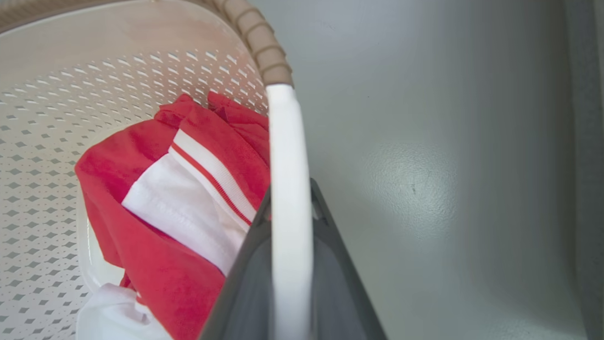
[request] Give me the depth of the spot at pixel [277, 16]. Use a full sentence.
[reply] The range from the camera to the spot at pixel [277, 16] is 24.4 cm.
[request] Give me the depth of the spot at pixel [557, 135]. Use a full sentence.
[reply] The estimated depth of the spot at pixel [557, 135] from the camera is 19.9 cm.
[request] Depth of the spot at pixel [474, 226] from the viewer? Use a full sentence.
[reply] From the viewpoint of this photo, the spot at pixel [474, 226] is 21.1 cm away.
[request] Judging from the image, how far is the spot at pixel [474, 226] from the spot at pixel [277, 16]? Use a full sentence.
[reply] The spot at pixel [474, 226] and the spot at pixel [277, 16] sit about 24.3 cm from each other.
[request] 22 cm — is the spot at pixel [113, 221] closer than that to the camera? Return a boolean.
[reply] True
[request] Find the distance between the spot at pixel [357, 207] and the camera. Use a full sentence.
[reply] The depth of the spot at pixel [357, 207] is 22.9 cm.
